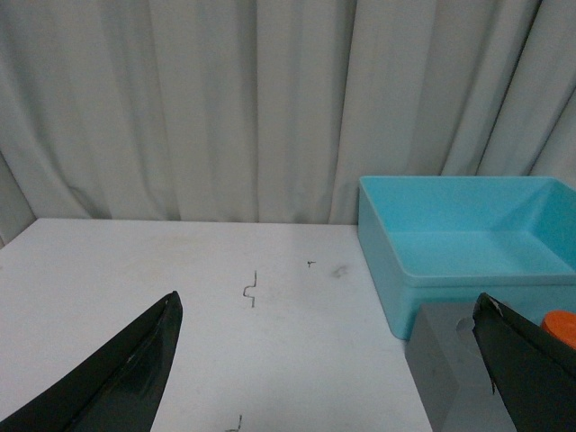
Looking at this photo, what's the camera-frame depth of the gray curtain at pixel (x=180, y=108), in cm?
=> approx. 49.5 cm
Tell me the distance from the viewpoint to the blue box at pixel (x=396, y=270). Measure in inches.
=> approx. 15.2 in
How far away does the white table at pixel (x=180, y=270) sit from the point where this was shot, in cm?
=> approx. 51.4 cm
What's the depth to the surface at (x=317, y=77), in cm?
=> approx. 47.4 cm
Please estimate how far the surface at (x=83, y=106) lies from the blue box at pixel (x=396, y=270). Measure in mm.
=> approx. 463 mm
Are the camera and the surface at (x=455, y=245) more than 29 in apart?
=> no
